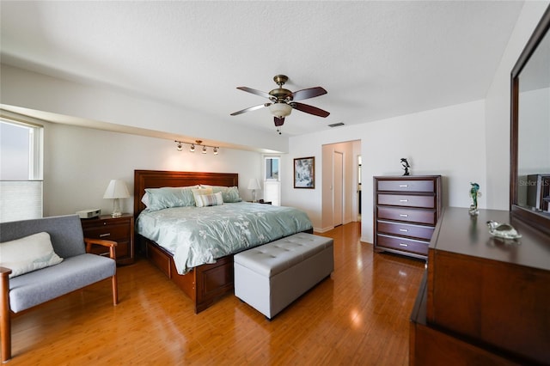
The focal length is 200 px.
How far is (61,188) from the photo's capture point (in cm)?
298

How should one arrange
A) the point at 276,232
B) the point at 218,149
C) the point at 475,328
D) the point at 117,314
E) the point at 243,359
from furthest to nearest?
the point at 218,149 > the point at 276,232 > the point at 117,314 > the point at 243,359 > the point at 475,328

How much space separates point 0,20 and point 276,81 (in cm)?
229

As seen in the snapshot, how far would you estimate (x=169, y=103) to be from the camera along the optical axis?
10.7 ft

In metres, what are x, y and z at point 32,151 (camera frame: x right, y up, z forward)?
(-3.27, 0.42, 2.74)

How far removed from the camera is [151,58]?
81.0 inches

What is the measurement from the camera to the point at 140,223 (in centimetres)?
331

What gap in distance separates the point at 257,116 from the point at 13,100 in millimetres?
2980

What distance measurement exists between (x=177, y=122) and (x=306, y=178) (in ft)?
10.5

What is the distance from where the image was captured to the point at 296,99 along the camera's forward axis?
7.44 feet

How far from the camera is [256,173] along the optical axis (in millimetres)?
5754

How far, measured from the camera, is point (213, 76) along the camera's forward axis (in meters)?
2.41

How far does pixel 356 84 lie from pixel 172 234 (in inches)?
115

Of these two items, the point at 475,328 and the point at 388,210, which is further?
the point at 388,210

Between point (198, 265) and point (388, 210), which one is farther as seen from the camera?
point (388, 210)

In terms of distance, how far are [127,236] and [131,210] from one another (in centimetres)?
66

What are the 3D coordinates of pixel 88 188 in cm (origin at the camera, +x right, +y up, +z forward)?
(-294, -9, 322)

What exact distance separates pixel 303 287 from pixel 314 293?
9.7 inches

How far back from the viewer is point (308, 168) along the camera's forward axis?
5.24 m

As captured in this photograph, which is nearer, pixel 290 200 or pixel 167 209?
pixel 167 209

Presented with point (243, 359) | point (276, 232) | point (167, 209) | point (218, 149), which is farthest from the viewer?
point (218, 149)

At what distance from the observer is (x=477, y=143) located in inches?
123

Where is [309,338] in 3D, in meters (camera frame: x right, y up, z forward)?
(0.29, -1.31, 1.72)
